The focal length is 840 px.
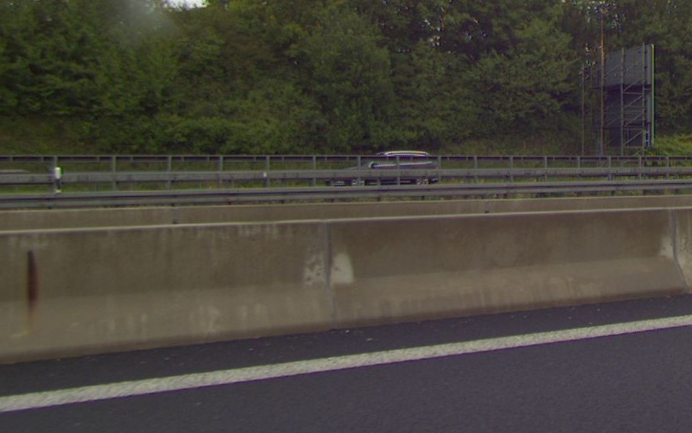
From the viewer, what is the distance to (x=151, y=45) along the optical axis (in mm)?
42113

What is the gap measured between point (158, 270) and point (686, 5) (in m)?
53.9

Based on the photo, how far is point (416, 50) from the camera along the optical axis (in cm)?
5013

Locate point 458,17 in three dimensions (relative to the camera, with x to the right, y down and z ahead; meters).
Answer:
(6.84, -11.72, 50.86)

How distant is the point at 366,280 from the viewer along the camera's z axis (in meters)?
6.95

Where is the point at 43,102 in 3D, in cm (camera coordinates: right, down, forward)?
(-1360, -516, 4252)

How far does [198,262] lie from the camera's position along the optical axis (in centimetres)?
660

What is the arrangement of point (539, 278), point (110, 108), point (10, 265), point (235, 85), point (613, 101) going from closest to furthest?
1. point (10, 265)
2. point (539, 278)
3. point (110, 108)
4. point (235, 85)
5. point (613, 101)

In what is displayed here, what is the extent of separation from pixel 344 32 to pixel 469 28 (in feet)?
31.3

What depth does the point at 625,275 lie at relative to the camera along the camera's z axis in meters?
7.65

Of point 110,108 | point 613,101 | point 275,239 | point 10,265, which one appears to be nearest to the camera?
point 10,265

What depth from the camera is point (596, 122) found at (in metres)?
50.1

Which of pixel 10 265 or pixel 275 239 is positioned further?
pixel 275 239

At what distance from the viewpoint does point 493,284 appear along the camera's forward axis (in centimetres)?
719

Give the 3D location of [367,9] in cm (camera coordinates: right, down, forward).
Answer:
(125, -1144, 4867)

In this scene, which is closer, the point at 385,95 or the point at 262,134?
the point at 262,134

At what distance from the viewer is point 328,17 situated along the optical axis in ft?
150

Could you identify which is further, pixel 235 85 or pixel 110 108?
pixel 235 85

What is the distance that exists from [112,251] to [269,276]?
1.10 meters

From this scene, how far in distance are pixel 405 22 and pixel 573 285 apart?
4427cm

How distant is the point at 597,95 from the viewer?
5358 cm

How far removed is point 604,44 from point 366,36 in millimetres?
18459

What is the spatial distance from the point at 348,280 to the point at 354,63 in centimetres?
3813
